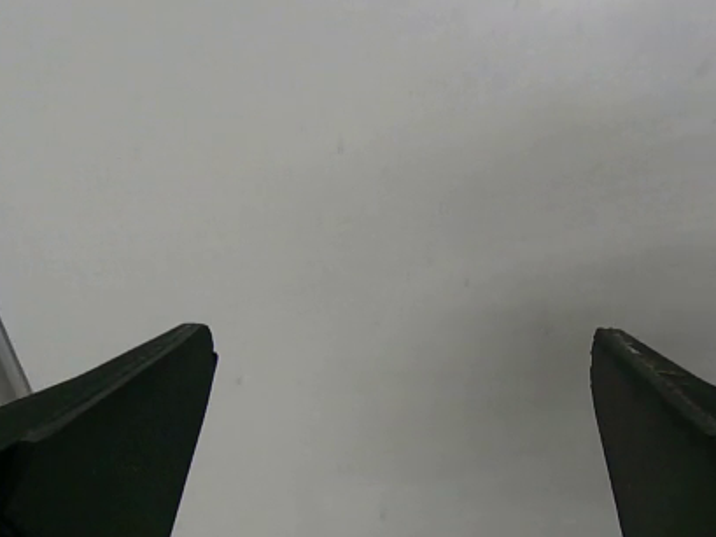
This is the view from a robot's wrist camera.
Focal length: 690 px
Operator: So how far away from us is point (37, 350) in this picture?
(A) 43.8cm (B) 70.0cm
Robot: A
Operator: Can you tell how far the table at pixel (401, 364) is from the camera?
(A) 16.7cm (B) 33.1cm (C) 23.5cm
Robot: B
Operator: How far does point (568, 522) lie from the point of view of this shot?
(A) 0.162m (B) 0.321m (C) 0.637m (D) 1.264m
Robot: B
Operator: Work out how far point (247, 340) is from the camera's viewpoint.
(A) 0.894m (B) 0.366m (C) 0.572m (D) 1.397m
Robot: B
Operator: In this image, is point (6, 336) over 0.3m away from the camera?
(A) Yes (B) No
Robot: A
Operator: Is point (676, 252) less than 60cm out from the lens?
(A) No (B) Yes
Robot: B
